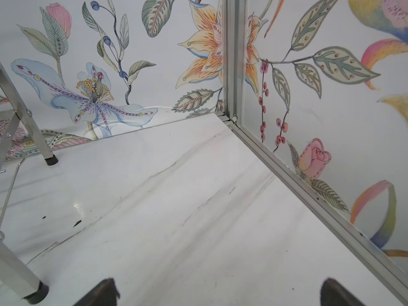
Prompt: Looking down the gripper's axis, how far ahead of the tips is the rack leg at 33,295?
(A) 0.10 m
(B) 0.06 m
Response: (B)

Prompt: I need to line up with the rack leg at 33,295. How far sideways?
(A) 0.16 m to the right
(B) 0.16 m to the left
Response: (B)

